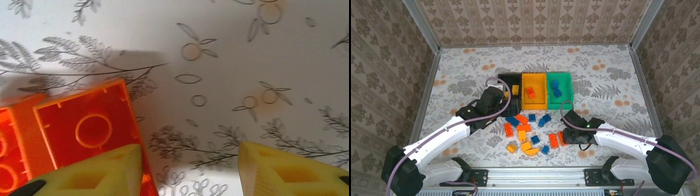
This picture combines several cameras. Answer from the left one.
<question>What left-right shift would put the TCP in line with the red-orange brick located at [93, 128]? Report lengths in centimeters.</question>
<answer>4.4 centimeters left</answer>
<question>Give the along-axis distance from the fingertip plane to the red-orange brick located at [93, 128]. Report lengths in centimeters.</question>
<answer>about 1.1 centimeters</answer>
